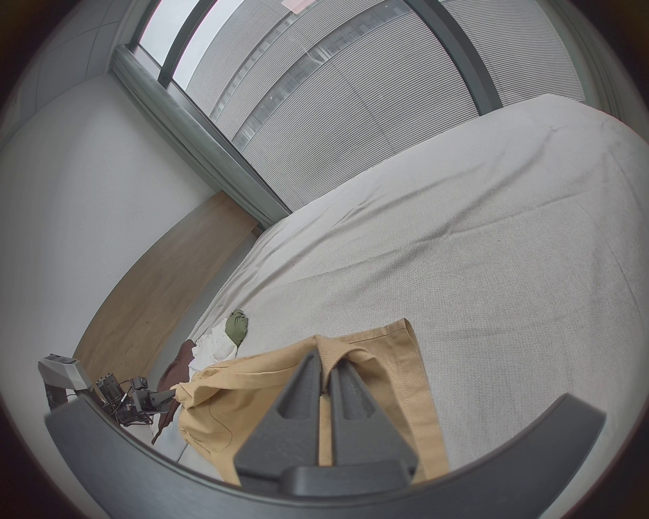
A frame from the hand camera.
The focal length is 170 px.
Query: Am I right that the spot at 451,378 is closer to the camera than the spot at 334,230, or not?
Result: yes
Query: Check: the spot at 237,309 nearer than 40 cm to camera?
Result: no
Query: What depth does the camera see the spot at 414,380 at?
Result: about 13 cm
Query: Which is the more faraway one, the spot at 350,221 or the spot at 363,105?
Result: the spot at 363,105
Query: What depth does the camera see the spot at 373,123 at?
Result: about 74 cm
